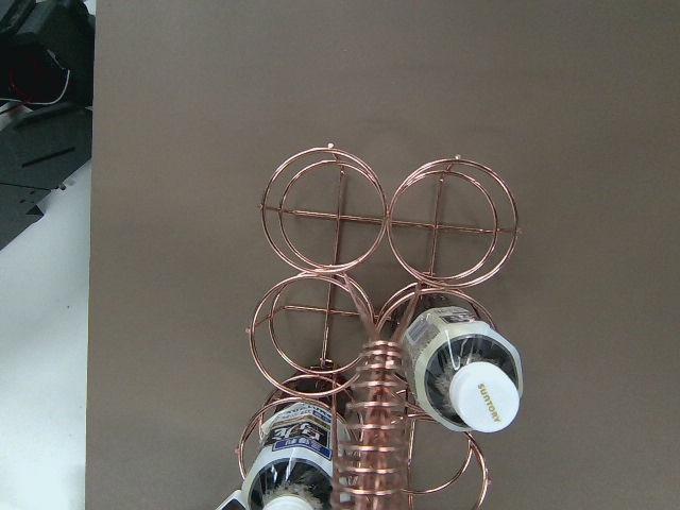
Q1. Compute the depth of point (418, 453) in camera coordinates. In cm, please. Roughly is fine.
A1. 45

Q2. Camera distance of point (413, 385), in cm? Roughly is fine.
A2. 27

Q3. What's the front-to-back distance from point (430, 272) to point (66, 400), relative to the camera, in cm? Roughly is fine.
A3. 14

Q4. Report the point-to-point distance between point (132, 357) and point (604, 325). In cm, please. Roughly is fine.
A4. 43

